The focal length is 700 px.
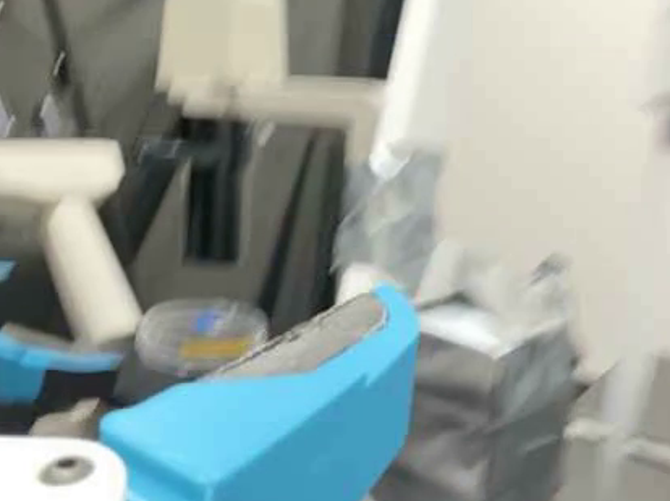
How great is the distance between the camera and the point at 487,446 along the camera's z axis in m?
0.360

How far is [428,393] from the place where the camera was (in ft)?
1.215

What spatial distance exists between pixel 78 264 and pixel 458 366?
0.388m

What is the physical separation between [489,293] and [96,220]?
39.6 cm

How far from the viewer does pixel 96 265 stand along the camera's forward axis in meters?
0.617

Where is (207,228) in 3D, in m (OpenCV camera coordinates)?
(-0.093, -0.016, 0.511)

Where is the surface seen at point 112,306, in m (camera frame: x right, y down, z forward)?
(-0.194, 0.049, 0.608)

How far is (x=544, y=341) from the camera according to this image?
14.57 inches

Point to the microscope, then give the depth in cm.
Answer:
(224, 37), 46.7 cm

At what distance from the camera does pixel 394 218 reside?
1.201 ft

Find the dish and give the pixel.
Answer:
(199,340)

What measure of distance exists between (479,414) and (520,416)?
0.033 metres

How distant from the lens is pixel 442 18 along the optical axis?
0.360 m

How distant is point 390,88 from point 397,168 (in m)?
0.045

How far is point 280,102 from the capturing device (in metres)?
0.447

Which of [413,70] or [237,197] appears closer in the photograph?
[413,70]

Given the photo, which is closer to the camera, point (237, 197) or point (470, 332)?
point (470, 332)

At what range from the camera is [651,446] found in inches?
21.88
